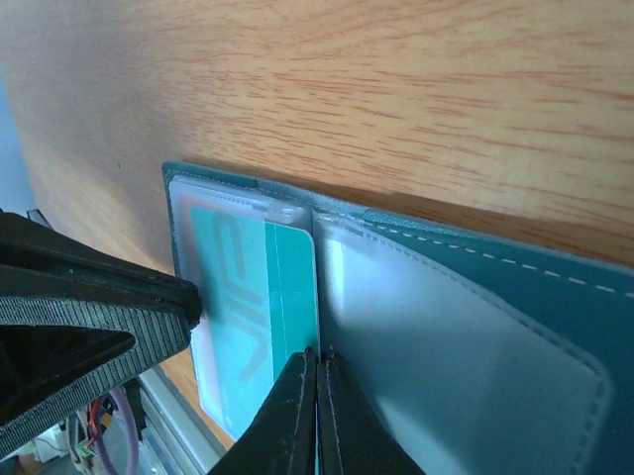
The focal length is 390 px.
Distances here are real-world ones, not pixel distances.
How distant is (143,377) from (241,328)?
0.685 ft

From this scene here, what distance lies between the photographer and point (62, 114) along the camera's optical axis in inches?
10.48

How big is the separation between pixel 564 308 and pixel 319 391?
1.80 inches

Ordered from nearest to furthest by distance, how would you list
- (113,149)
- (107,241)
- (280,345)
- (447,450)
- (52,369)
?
(447,450) < (280,345) < (52,369) < (113,149) < (107,241)

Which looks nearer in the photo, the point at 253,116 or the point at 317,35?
the point at 317,35

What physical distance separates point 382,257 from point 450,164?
0.02 meters

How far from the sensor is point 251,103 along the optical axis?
104 millimetres

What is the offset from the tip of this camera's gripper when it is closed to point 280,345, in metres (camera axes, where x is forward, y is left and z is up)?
(0.007, 0.009, 0.005)

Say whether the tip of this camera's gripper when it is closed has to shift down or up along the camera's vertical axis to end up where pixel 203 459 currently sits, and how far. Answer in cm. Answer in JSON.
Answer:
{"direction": "down", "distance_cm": 9.9}

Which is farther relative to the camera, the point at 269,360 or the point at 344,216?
the point at 269,360

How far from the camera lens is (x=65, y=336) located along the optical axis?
140 mm

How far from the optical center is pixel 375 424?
61 millimetres

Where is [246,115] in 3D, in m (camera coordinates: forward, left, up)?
(0.107, 0.019, 0.033)

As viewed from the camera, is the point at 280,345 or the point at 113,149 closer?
the point at 280,345

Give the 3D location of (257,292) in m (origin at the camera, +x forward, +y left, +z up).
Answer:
(0.105, 0.015, -0.016)

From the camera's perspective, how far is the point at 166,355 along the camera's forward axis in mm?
119

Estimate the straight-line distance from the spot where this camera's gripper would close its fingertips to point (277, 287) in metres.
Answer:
0.02

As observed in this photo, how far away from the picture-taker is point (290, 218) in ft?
0.30

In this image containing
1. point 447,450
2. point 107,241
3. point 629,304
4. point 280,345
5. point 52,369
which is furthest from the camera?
point 107,241

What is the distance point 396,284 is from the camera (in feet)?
0.25

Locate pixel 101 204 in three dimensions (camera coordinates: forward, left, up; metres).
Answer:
(0.249, 0.137, 0.020)

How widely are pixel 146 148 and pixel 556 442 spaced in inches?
6.69

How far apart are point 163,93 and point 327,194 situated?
8.8cm

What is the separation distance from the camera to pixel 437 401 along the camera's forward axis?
0.247 ft

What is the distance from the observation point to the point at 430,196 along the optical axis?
2.80 inches

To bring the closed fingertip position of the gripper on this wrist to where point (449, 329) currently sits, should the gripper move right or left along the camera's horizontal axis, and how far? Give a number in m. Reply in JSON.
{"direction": "right", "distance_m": 0.023}

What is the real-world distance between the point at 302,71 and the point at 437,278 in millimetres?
54
